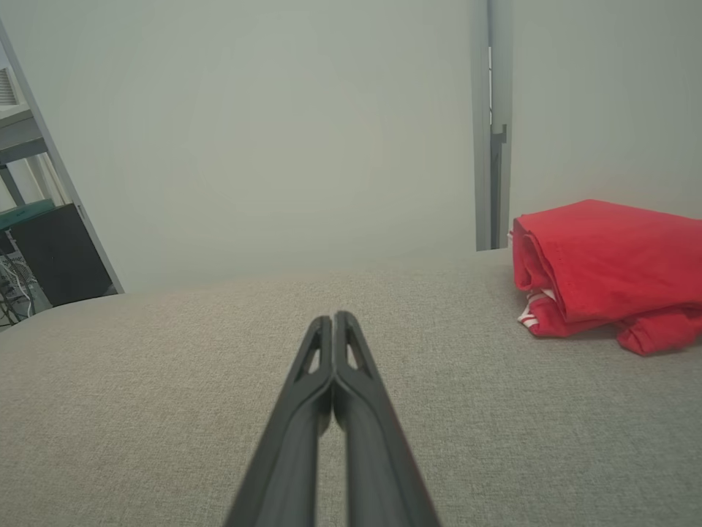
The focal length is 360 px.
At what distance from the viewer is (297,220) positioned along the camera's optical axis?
0.849m

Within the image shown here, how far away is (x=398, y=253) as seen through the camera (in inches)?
33.59

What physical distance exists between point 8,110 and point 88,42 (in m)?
0.308

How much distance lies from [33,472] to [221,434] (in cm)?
18.3

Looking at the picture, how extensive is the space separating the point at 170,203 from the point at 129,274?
0.257 meters

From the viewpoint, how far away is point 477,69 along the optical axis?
2.350ft

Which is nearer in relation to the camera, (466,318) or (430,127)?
(466,318)

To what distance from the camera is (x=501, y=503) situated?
202 mm

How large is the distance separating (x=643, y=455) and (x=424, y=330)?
0.599 feet

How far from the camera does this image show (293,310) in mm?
447

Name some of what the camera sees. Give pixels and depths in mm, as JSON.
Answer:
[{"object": "garment", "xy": [643, 268], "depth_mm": 298}]

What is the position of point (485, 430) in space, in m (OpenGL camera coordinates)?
(0.093, -0.115, -0.244)

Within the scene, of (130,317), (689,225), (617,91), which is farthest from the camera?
(617,91)

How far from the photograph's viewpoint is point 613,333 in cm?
30.9

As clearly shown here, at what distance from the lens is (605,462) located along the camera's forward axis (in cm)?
21.1

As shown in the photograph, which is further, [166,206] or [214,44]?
[166,206]

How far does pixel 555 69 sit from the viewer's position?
69.9cm

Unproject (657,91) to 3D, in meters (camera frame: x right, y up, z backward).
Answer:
(0.554, 0.310, -0.689)
